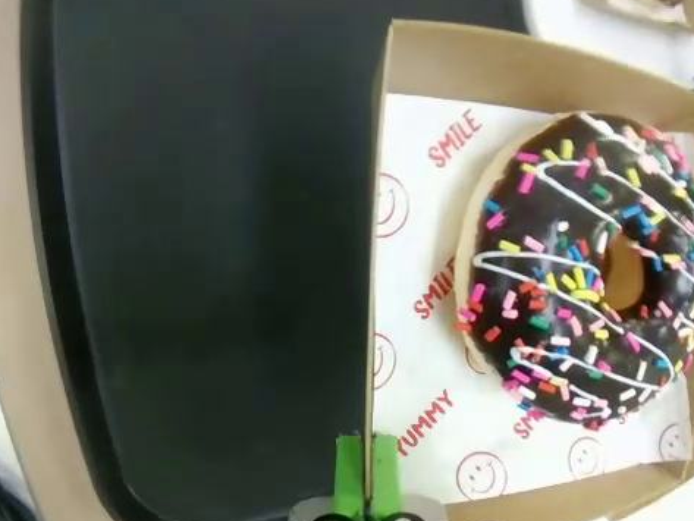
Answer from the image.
> Which is nearest the camera out of the spot at (360, 154) and the spot at (371, 471)?
spot at (371, 471)
> Could you figure out which of the spot at (200, 345) and the spot at (627, 454) is farther away?
spot at (200, 345)
> Estimate the distance between the camera and the spot at (545, 261). Answer in millimetres.
133
> Depth of the spot at (77, 234) from the viewer (millimetres)?
218
> From the viewpoint of this shot, is the spot at (25, 184) under 480 millimetres away? (Y/N)
Y
